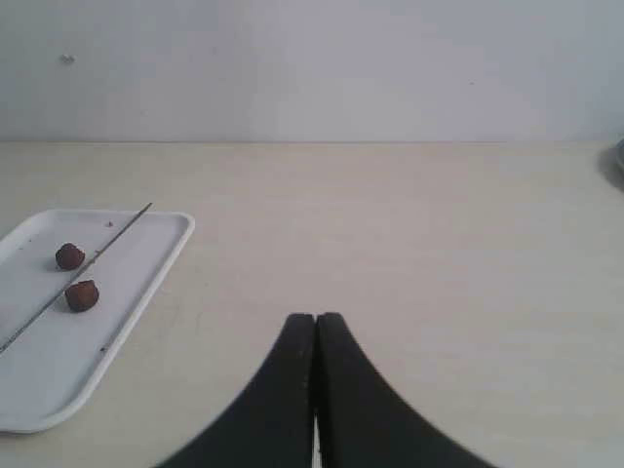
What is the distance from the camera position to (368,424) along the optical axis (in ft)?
0.233

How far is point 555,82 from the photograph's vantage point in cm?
57.6

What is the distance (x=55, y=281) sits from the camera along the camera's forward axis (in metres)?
0.421

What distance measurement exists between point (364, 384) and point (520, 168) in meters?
0.537

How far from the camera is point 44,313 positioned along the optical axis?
38.7 centimetres

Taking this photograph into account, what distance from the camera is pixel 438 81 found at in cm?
59.1

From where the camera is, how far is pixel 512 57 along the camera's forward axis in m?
0.565

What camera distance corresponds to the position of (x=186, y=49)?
1.996 feet

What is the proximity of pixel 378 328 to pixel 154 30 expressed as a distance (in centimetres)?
46.5

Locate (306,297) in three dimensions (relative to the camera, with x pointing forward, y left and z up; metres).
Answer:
(0.389, 0.003, -0.068)

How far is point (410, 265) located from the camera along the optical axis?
41.8cm

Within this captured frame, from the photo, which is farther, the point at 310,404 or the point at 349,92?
the point at 349,92

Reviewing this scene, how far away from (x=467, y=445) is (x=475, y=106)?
437 mm

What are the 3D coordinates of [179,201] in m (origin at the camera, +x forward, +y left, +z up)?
(0.534, 0.145, 0.014)

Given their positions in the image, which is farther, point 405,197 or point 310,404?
point 405,197

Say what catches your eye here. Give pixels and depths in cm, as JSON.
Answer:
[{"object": "tray", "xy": [155, 277], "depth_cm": 41.1}]

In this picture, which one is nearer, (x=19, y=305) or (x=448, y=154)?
(x=19, y=305)

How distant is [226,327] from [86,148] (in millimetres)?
433
